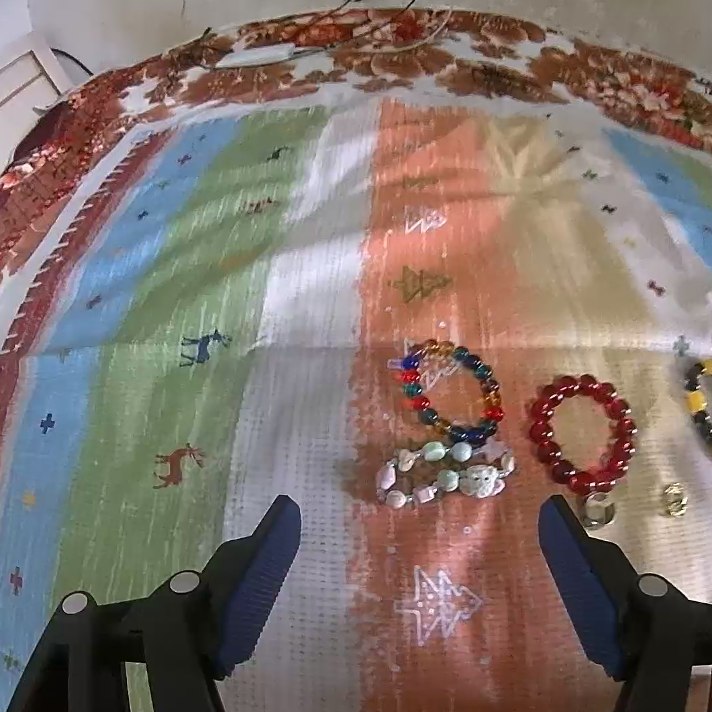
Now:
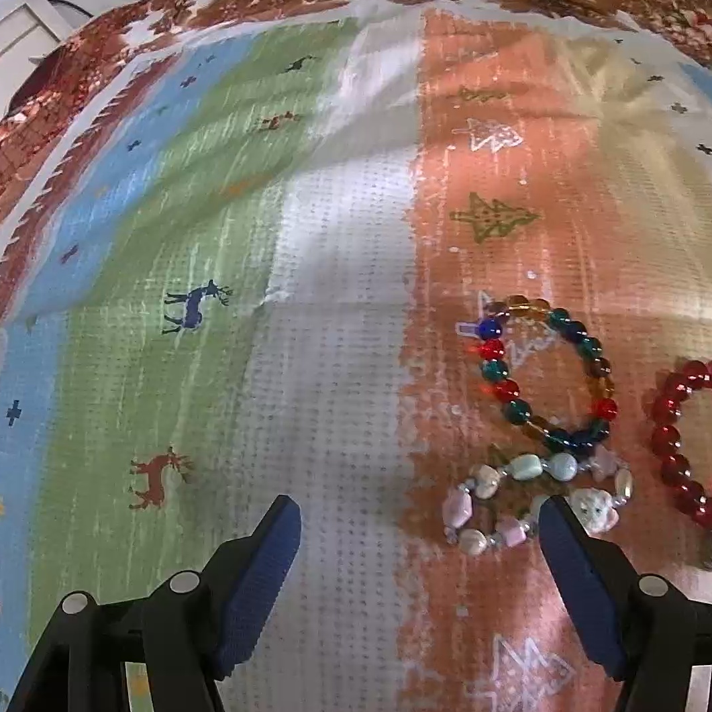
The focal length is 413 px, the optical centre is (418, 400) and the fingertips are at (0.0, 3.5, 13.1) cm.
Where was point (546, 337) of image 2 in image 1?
[452, 367]
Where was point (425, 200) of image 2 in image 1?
[369, 273]
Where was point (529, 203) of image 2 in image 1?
[446, 271]
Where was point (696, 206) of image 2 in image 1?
[588, 260]
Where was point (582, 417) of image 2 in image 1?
[477, 419]
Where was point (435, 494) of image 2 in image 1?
[371, 470]
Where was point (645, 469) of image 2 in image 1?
[528, 454]
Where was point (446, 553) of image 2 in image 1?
[379, 509]
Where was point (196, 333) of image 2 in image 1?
[206, 367]
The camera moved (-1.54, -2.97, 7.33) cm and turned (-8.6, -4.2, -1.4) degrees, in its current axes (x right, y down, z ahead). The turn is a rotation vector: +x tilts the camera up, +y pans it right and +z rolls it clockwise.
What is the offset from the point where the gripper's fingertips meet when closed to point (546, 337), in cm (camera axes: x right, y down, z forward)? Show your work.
Same point in image 1: (452, 367)
Lens distortion: too large to triangulate
Depth ~ 16.6 cm
Right of the camera ~ 5.4 cm
Down from the camera ~ -2.6 cm
From the fingertips = (right, down, depth) - fingertips = (5.4, -2.6, 16.6) - (0.0, 3.5, 13.1) = (5.4, -6.1, 3.5) cm
Would closing now pinch that exact spot? no
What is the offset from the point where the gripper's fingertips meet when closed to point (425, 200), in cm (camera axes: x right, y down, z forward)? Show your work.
Same point in image 1: (369, 273)
Lens distortion: too large to triangulate
Depth ~ 19.2 cm
Right of the camera ~ 0.3 cm
Down from the camera ~ -10.1 cm
From the fingertips = (right, down, depth) - fingertips = (0.3, -10.1, 19.2) - (0.0, 3.5, 13.1) = (0.3, -13.6, 6.1) cm
Would closing now pinch that exact spot? no
